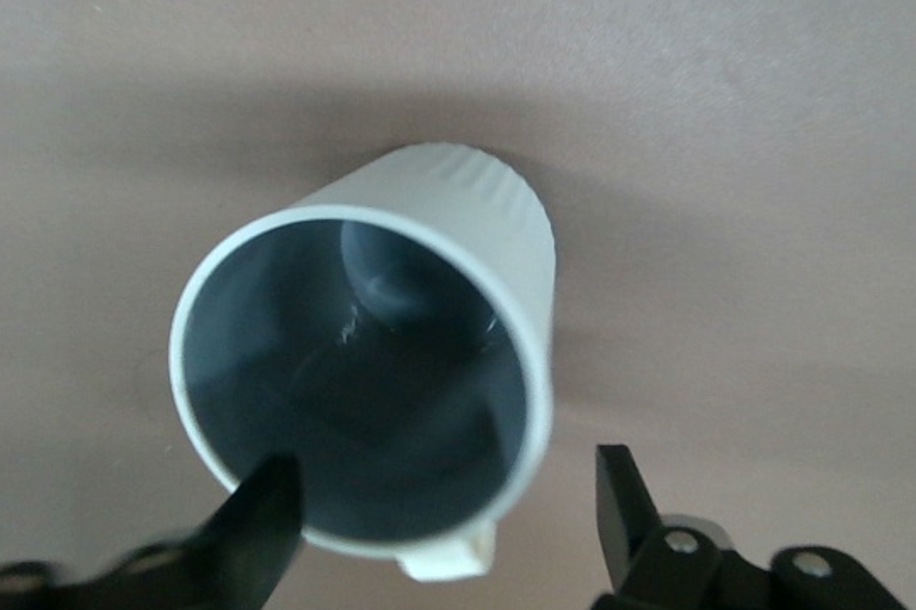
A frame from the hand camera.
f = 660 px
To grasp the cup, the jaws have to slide left.
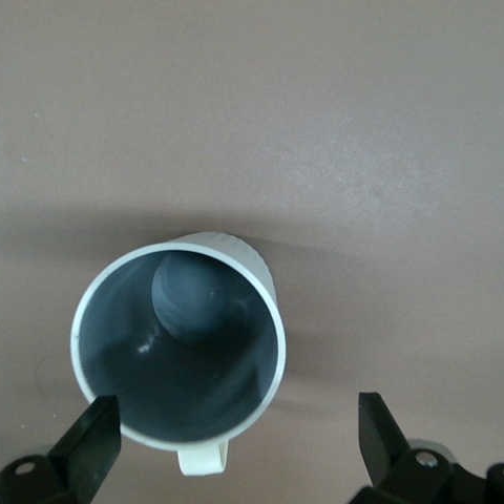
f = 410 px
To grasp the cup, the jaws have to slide left.
